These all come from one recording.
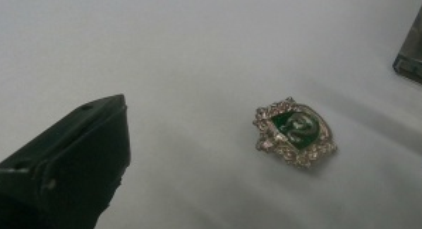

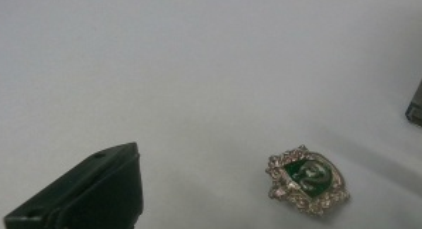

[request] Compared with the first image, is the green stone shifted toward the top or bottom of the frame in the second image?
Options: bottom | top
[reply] bottom
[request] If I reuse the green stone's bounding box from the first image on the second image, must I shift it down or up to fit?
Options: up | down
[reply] down
